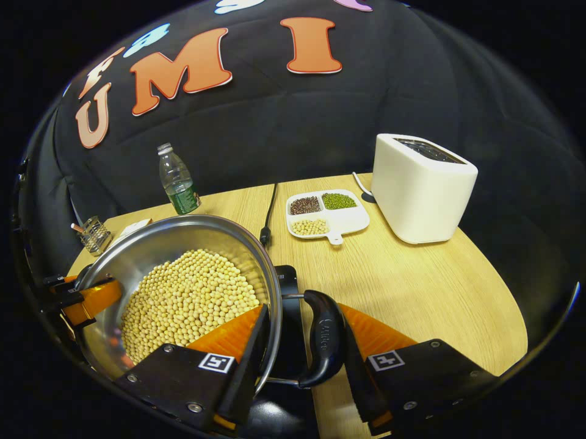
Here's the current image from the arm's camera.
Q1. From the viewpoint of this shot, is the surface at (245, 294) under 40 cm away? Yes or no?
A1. Yes.

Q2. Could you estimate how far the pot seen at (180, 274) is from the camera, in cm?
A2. 19.7

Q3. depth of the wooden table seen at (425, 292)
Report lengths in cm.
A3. 19.9

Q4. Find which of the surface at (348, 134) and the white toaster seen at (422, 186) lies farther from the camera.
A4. surface at (348, 134)

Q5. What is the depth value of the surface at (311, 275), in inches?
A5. 10.4

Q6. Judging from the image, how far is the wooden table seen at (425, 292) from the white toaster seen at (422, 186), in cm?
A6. 16.0

